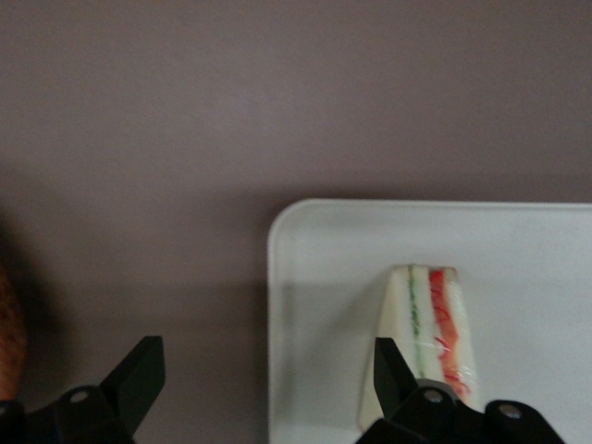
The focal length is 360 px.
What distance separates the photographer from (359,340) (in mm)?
289

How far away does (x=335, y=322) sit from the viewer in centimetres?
28.6

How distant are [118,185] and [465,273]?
272mm

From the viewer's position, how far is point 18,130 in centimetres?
25.8

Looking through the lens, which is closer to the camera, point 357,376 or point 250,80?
point 250,80

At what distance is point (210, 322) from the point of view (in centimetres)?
28.8

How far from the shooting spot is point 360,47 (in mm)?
247

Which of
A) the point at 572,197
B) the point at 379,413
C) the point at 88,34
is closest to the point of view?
the point at 88,34

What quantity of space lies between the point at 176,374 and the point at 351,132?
240 mm

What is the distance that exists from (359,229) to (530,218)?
0.129 metres

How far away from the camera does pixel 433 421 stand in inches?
3.67

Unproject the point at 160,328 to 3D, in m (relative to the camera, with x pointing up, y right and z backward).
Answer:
(-0.082, -0.112, -0.289)

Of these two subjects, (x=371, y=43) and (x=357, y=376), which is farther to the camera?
(x=357, y=376)

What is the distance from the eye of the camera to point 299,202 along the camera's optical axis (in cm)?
26.9

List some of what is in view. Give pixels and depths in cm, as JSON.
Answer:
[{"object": "sandwich", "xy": [427, 341], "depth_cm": 24.5}, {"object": "tray", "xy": [324, 277], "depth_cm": 27.8}]

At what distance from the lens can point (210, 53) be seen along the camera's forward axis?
0.814 ft

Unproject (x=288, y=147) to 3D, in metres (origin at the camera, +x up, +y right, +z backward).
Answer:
(0.058, -0.008, -0.261)

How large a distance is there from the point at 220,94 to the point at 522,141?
0.221 meters
